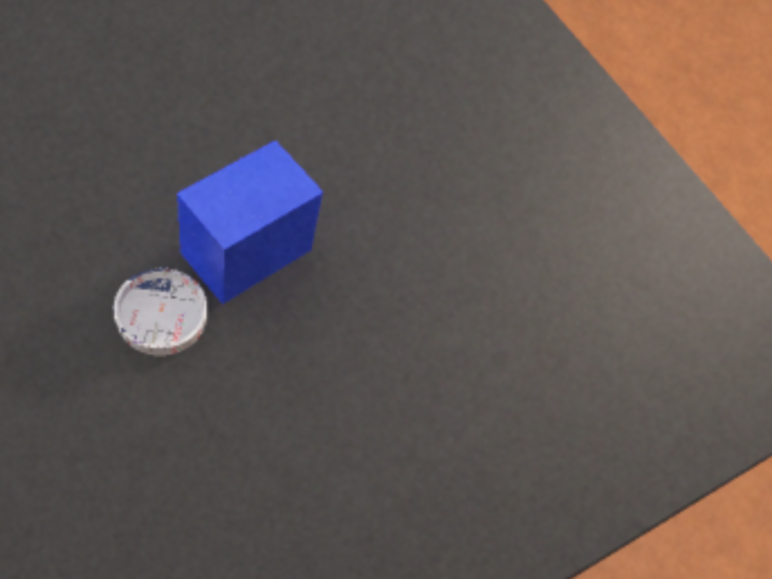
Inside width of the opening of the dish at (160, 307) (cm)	4.7 cm
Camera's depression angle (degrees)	57 degrees
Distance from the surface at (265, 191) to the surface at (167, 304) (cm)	8.6 cm
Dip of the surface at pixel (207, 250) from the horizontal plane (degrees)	89 degrees
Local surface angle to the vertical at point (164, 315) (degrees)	90 degrees
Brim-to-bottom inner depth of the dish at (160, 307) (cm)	0.8 cm
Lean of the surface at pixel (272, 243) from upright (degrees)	0 degrees
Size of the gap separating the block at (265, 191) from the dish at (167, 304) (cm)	0.7 cm
